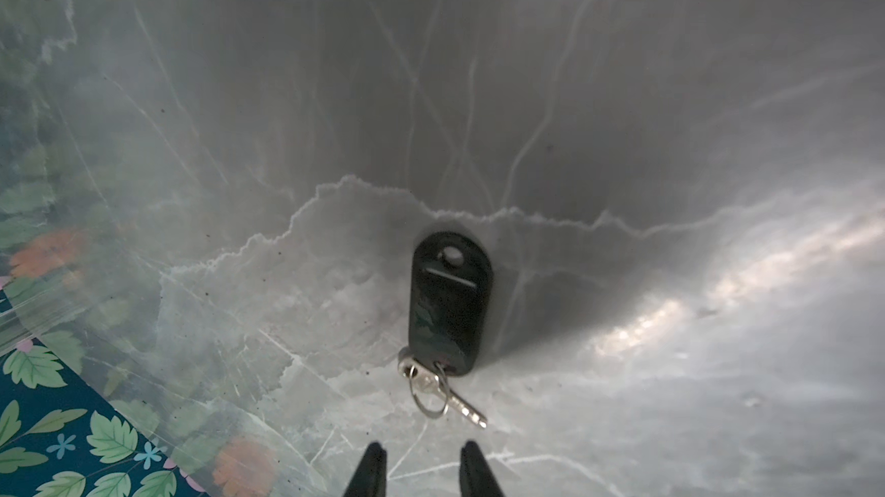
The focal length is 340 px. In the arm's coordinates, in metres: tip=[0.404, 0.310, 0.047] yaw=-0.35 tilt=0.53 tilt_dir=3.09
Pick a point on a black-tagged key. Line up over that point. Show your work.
Black-tagged key: at (449, 306)
Where the gripper would land: (456, 381)
Error right in the image ≈ -0.004 m
Error up in the image ≈ 0.032 m
Image right, in the arm's axes = (cos(yaw), sin(yaw)) = (cos(-0.35), sin(-0.35)) = (0.939, -0.343)
Image up, in the arm's axes = (-sin(yaw), cos(yaw)) = (0.343, 0.939)
Move = error right × image right + error up × image up = -0.004 × (0.939, -0.343) + 0.032 × (0.343, 0.939) = (0.007, 0.031) m
Goal = tip + move = (0.404, 0.310) + (0.007, 0.031) = (0.411, 0.341) m
Distance to move = √(0.007² + 0.031²) = 0.032 m
Lined up to begin with (within 0.02 m)? 0.032 ≥ 0.02, so no
